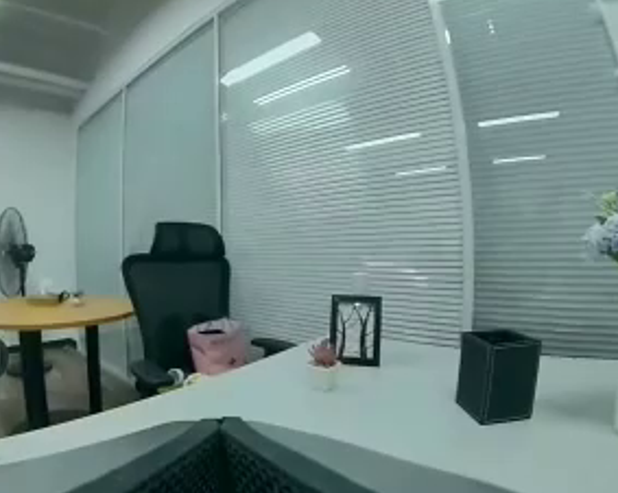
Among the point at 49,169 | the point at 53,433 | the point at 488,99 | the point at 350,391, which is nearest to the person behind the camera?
the point at 53,433

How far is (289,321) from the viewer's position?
1.376m

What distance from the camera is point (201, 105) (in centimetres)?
169.4

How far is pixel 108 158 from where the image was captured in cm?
235.0

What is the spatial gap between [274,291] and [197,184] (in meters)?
0.756

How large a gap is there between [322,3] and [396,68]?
50.8 centimetres

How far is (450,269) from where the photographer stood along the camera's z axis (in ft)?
3.462

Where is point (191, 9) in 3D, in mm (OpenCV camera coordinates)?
(-666, -1527, 1759)

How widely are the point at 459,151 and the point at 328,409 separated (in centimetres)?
88.7

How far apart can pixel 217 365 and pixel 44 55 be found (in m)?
3.502

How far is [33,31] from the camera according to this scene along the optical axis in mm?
2231

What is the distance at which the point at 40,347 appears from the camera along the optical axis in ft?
3.865

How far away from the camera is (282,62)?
1408 millimetres

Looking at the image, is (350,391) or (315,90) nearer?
(350,391)

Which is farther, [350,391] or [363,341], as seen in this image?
[363,341]

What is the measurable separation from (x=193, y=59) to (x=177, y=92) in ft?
0.728

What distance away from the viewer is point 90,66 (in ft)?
8.535

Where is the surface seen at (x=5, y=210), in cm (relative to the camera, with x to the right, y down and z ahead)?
(-255.5, -34.6, 206.1)

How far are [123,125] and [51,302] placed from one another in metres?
1.530

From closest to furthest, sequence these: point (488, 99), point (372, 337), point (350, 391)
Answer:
point (350, 391), point (372, 337), point (488, 99)

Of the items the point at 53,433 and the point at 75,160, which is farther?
the point at 75,160

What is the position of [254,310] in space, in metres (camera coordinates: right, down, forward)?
(-0.243, 0.296, 1.482)

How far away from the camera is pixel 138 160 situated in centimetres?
206.4
